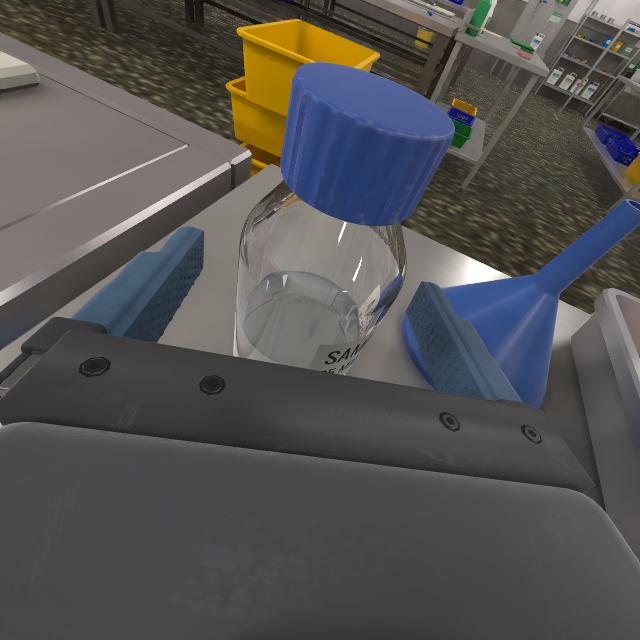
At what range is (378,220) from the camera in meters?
0.090

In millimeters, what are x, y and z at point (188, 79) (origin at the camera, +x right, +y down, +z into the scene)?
(-1099, -2009, 2550)

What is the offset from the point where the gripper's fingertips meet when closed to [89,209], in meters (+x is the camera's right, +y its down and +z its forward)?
(-0.164, -0.057, 0.070)

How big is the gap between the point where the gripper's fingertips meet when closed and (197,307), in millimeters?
90

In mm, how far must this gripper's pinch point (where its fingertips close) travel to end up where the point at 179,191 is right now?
183

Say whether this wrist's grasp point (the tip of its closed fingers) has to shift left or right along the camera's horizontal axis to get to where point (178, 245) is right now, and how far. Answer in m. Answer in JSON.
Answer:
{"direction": "left", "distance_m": 0.053}

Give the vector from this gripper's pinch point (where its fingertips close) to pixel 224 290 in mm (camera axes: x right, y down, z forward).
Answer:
(-63, 2, 60)

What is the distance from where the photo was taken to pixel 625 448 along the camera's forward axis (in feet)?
0.596

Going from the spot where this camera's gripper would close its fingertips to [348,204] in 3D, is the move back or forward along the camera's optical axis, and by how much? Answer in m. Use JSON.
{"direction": "back", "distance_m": 0.065}

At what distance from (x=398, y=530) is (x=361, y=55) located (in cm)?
184.4

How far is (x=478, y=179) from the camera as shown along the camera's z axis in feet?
9.263

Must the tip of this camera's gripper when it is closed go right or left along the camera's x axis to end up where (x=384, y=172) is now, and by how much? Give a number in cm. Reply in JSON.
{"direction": "right", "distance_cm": 1.9}

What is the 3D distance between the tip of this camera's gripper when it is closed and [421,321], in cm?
5.6

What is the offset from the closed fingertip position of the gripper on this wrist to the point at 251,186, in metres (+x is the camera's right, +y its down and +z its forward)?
(-0.064, -0.107, 0.146)

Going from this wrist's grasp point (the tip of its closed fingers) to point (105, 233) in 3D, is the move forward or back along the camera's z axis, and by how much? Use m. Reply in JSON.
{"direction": "forward", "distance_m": 0.061}

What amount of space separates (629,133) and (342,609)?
10620 mm

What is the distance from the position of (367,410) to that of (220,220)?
236 millimetres

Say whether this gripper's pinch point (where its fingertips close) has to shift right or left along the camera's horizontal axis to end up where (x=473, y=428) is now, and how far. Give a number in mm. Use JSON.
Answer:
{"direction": "right", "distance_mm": 36}

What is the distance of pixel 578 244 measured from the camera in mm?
159

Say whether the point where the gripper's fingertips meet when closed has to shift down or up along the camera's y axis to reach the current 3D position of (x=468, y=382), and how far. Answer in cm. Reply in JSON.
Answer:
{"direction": "down", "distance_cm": 4.4}
